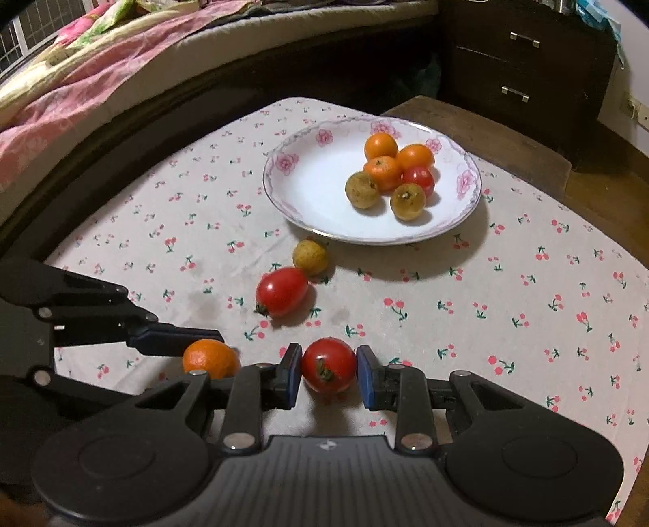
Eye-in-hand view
I'm checking: pixel (x=238, y=157) further than 6 in from the camera? Answer: Yep.
Looking at this photo, what's the depth of pixel (x=332, y=241)? No need to be exact. Answer: Pixel (x=332, y=241) is at a depth of 9 in.
Do you think pixel (x=553, y=396) or pixel (x=506, y=91) is closer to the camera? Answer: Depth-wise, of pixel (x=553, y=396) and pixel (x=506, y=91), the nearer is pixel (x=553, y=396).
Determine the additional camera distance of pixel (x=245, y=164) over pixel (x=330, y=381). No need to be exact. Answer: In this image, pixel (x=245, y=164) is behind pixel (x=330, y=381) by roughly 7 in.
I'd like the distance from the camera to pixel (x=360, y=82). No need to be exact. Answer: The depth of pixel (x=360, y=82) is 23 in.
Could you tell me how far apart pixel (x=332, y=241) and pixel (x=245, y=164) really are? No need to be exact. Answer: The distance of pixel (x=332, y=241) from pixel (x=245, y=164) is about 6 in.
